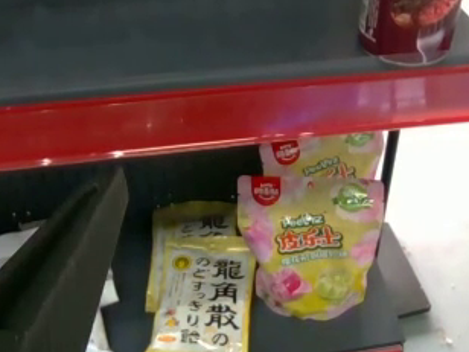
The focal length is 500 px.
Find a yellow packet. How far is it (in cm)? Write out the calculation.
Location: (203, 316)
Opposite edges: (163, 296), (250, 303)
Size in the image = sqrt((250 - 163)^2 + (303 - 296)^2) = 87 px
Actual size: about 12.1 cm
Distance = focal length * actual size / size in the image = 500 * 12.1 / 87 = 69.5 cm
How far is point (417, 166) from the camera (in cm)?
162.8
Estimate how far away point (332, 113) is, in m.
0.35
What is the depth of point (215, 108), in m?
0.34
